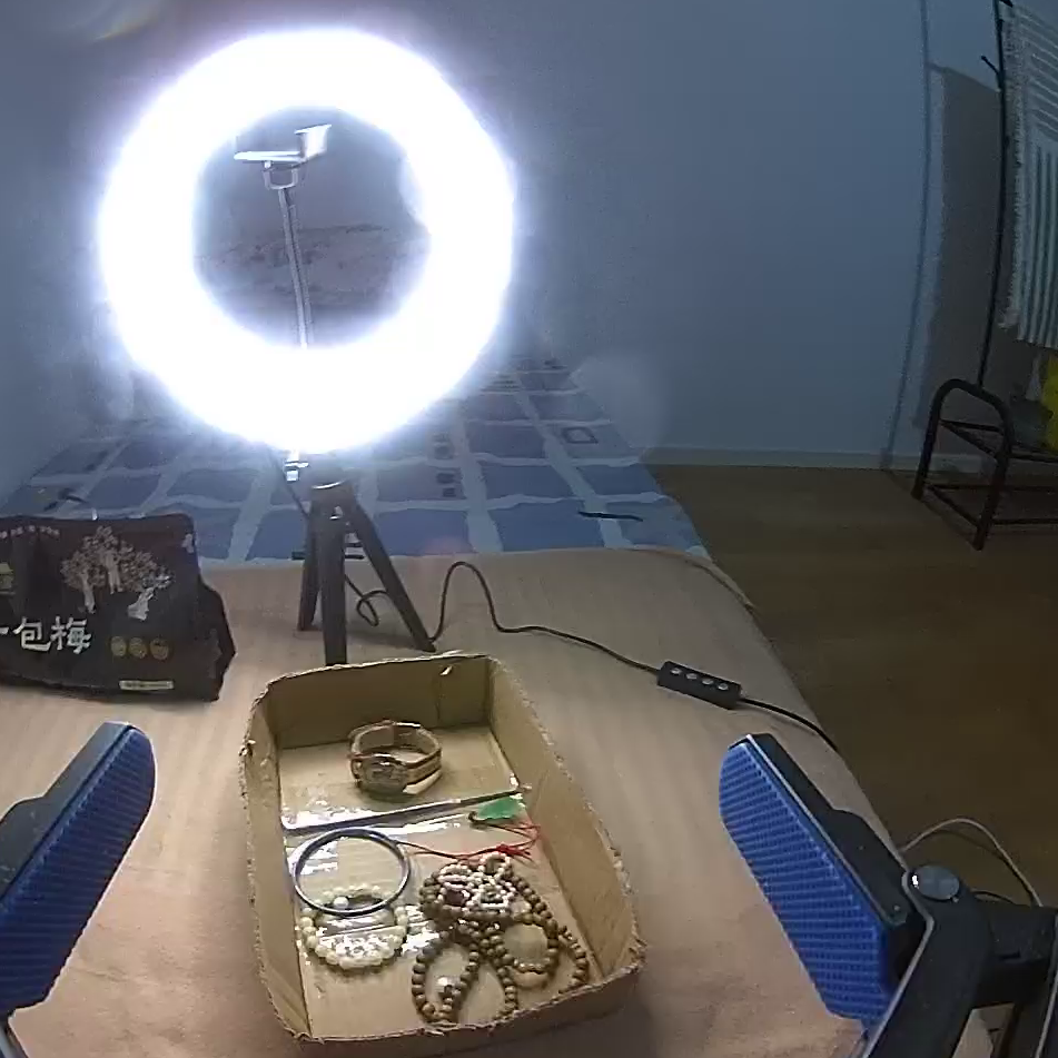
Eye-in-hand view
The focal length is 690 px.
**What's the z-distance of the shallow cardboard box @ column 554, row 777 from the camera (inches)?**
15.0

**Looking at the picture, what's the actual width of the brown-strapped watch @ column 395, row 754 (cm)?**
6.0

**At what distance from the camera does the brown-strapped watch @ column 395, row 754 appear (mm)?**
460

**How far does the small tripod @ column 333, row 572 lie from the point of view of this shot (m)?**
0.504

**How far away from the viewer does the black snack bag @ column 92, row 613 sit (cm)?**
50.5

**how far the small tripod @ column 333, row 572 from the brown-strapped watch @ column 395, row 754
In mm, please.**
141

